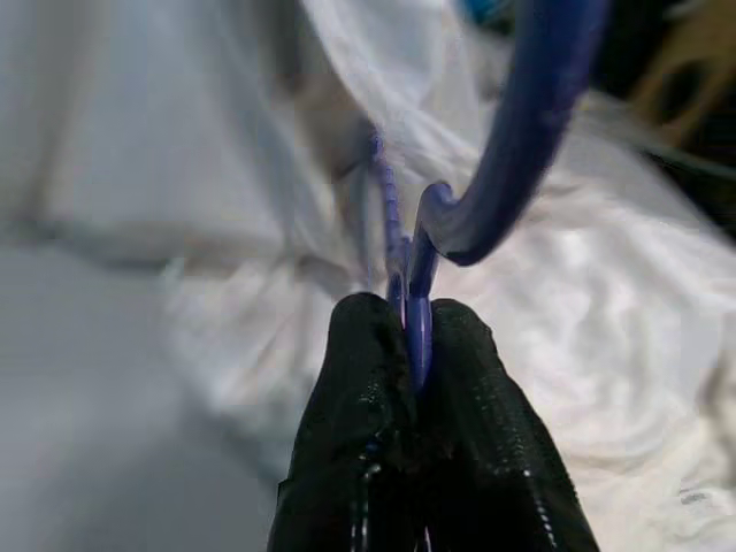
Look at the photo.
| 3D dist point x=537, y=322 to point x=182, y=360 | 218mm |
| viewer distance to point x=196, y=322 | 215mm |
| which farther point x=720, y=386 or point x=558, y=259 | point x=558, y=259 |
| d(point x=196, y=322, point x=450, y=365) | 172mm |
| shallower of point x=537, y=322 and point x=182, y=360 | point x=182, y=360 |
